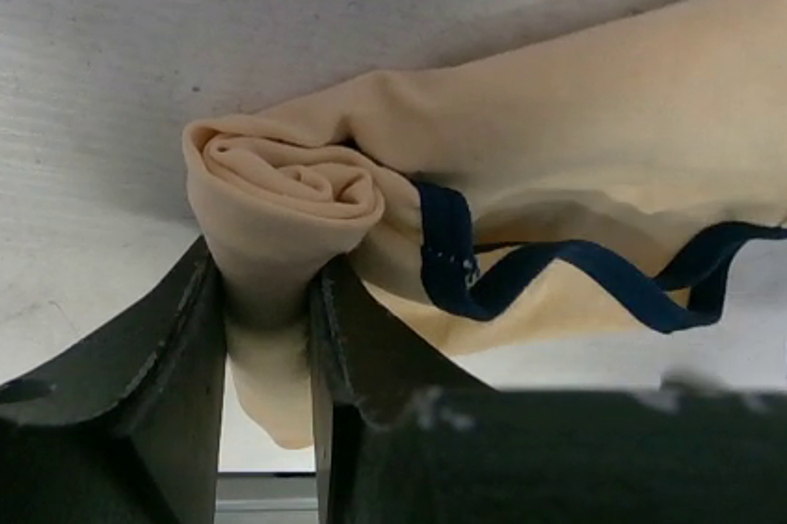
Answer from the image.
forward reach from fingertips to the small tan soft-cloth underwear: 0.006 meters
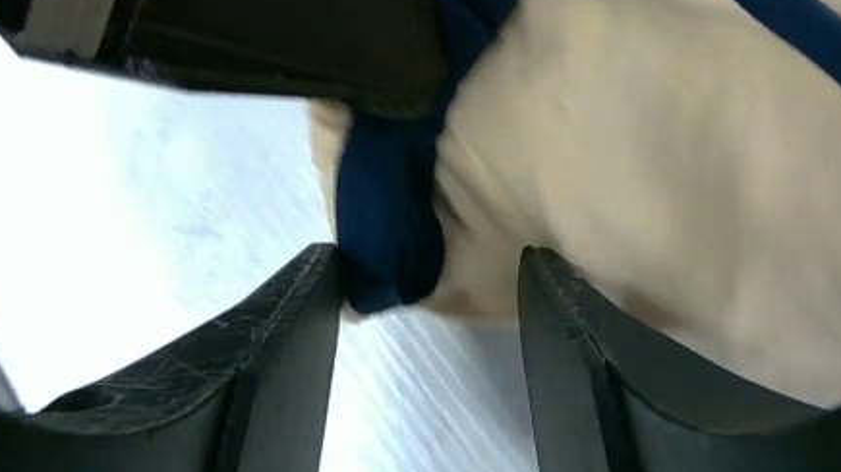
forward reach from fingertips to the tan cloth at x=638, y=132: 0.011 meters
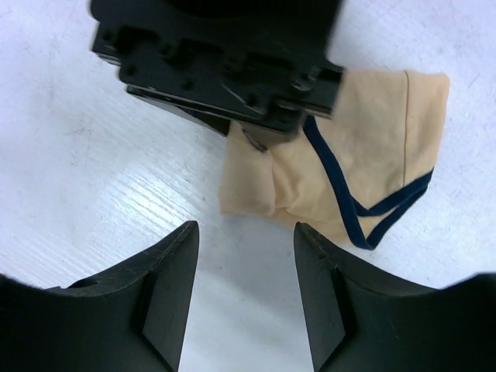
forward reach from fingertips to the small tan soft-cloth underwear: 0.063 meters
